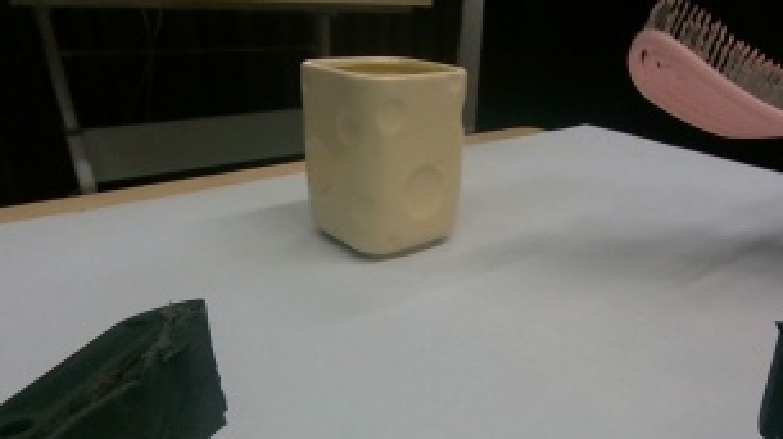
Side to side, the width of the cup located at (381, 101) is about 97 millimetres.
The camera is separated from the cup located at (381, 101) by 302 millimetres.
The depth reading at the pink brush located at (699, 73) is 306 millimetres.
